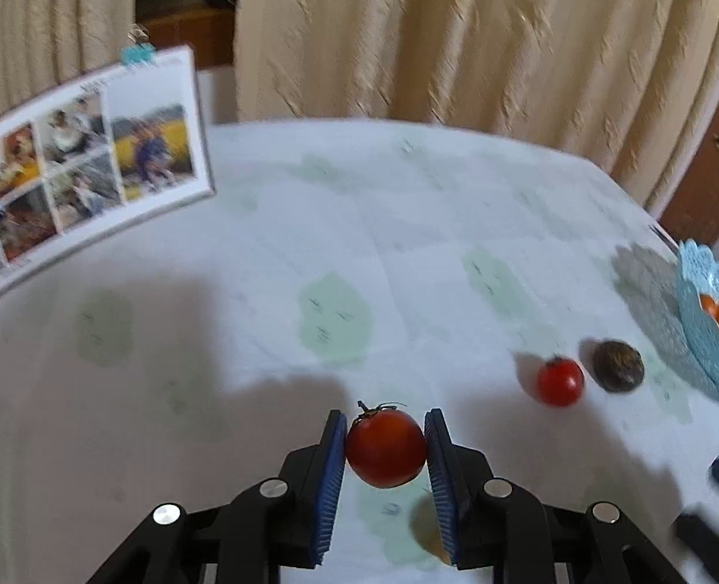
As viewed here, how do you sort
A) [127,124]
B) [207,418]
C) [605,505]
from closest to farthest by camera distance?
[605,505] < [207,418] < [127,124]

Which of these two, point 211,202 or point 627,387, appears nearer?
point 627,387

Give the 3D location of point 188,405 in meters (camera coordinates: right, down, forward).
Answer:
(-0.091, 0.057, 0.167)

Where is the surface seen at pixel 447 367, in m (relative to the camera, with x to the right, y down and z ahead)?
(0.051, 0.043, 0.199)

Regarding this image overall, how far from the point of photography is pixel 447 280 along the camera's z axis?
0.824 ft

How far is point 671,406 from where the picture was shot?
18.6 centimetres

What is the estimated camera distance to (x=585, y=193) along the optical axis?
1.343ft

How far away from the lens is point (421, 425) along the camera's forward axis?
6.81 inches

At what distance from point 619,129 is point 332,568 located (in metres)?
1.002

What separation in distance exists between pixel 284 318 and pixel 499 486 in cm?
16.3

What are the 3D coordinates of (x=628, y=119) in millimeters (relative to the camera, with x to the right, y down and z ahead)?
(647, -455, 630)

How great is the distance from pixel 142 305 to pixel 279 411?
124 mm

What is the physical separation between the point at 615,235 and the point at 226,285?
1.351 ft

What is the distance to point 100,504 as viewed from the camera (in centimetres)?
12.0

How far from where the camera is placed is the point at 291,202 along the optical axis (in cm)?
30.0

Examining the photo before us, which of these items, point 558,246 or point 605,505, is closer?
point 605,505

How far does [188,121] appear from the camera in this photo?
10.32 inches

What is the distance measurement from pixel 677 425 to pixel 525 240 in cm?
21.0

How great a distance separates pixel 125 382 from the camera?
0.170 m

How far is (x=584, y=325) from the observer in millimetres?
235

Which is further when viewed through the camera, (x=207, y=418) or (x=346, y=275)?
(x=346, y=275)

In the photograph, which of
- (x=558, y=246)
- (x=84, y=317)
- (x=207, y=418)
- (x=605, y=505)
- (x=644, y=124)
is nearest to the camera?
(x=605, y=505)

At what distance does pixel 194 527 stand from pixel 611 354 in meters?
0.244
